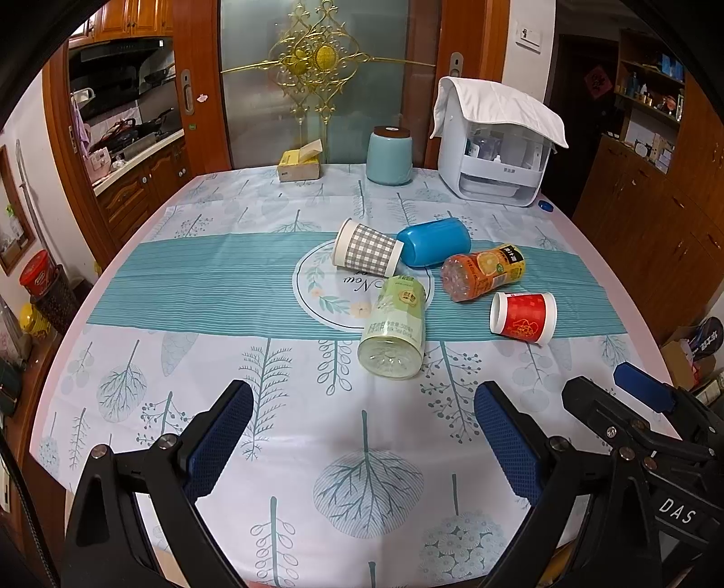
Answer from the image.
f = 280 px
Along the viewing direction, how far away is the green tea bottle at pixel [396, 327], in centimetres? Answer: 25.7 centimetres, roughly.
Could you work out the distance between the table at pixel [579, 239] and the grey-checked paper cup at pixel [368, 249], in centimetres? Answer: Estimated: 59.2 centimetres.
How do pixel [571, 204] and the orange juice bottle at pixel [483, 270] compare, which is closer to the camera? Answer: It's the orange juice bottle at pixel [483, 270].
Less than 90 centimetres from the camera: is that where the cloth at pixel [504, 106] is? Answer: Yes.
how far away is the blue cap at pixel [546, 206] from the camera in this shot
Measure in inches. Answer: About 24.7 inches.
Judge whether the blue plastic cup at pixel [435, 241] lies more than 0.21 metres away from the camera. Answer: Yes.
